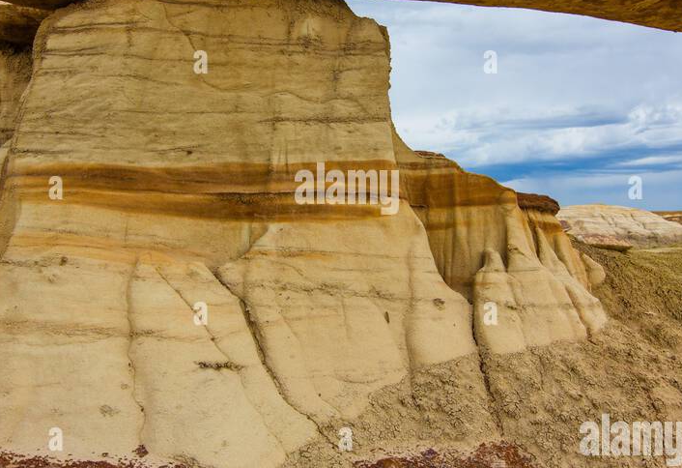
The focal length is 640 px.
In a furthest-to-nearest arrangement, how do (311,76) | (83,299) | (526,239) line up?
1. (526,239)
2. (311,76)
3. (83,299)

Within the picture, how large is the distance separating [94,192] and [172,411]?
281cm

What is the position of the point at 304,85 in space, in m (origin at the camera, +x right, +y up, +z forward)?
(-0.49, 2.02, 8.74)

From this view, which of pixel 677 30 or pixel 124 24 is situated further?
pixel 677 30

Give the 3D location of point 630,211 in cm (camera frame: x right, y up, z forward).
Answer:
(1918, 151, 4233)

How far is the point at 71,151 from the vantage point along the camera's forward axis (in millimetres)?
7796

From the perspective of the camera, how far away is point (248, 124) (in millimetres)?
8480

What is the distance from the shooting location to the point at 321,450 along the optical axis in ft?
23.7

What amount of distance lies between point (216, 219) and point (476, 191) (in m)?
4.37

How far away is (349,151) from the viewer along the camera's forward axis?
8.58 metres

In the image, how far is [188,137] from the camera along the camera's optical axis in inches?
324

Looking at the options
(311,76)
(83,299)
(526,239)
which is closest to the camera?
(83,299)

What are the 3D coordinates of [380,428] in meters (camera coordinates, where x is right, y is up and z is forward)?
(0.47, -2.33, 7.67)

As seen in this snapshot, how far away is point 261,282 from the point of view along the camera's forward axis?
26.5 feet

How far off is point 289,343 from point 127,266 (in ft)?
7.10

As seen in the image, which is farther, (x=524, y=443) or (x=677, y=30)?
(x=677, y=30)

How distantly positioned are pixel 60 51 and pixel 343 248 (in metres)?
4.40

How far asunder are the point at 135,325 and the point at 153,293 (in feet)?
1.37

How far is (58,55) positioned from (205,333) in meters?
4.01

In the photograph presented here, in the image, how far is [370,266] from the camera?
8544 millimetres

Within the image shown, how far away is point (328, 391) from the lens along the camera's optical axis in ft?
25.9

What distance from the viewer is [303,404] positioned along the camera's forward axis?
7645 millimetres
